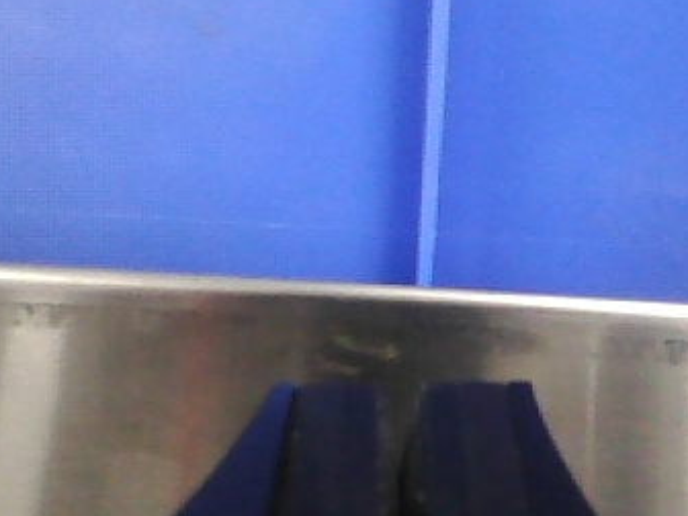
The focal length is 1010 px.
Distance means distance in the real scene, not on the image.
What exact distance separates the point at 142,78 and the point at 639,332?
0.09 metres

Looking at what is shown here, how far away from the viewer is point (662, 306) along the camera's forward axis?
0.15 metres

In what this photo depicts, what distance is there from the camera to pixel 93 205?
0.18 m

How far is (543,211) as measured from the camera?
160mm

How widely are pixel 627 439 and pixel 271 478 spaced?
0.08m

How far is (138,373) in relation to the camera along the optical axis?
0.527 feet

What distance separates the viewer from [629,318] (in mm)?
148

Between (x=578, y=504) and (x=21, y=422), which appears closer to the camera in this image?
(x=578, y=504)

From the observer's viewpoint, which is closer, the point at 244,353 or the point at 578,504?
the point at 578,504

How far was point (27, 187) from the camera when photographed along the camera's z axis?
184 mm

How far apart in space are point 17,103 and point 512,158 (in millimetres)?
87

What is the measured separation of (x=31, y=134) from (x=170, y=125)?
24 millimetres

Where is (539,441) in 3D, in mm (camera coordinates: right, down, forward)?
(19, 17, 98)

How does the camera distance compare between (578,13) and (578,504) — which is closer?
(578,504)

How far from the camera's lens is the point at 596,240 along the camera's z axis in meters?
0.16

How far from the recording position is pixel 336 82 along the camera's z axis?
0.17m

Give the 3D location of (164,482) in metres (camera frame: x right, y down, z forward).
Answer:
(-0.032, 0.040, 0.190)

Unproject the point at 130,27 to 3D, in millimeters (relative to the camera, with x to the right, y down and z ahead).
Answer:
(-36, -39, 170)

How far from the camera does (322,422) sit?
0.10m

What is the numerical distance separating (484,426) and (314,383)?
0.204 feet
